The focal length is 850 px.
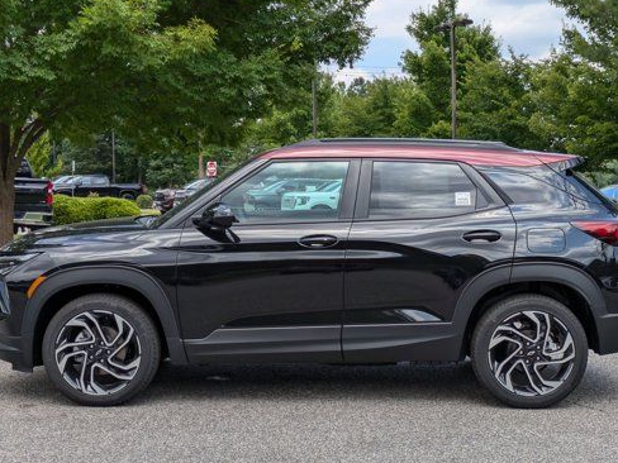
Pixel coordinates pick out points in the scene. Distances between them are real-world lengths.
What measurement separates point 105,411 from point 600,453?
2993mm

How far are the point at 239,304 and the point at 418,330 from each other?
1.15m

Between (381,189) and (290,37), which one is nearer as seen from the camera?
(381,189)

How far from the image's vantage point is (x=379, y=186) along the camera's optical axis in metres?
5.64

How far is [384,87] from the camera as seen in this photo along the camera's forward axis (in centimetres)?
5179

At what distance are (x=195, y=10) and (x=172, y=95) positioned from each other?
156cm

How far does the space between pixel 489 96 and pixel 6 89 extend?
108 ft

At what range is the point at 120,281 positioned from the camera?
544 centimetres

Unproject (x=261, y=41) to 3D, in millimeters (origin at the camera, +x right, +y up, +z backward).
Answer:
(-691, 2779, -12549)

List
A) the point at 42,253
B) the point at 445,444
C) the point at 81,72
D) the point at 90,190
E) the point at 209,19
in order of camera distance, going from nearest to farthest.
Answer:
the point at 445,444 → the point at 42,253 → the point at 81,72 → the point at 209,19 → the point at 90,190

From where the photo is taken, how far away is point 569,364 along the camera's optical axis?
213 inches

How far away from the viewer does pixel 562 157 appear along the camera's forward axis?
581cm

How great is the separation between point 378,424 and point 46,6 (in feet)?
23.8

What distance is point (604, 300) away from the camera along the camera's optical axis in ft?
17.9

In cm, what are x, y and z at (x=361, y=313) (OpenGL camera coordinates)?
(34, -52, -545)

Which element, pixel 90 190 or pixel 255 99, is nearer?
pixel 255 99

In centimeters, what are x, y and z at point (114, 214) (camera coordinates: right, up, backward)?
(-436, 38, -1931)

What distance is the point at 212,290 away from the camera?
17.9 ft

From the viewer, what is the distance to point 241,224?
5.55 m

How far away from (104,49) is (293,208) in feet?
16.1

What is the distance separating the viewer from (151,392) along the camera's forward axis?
19.5 feet

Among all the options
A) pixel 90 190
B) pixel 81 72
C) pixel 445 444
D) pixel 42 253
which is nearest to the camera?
pixel 445 444
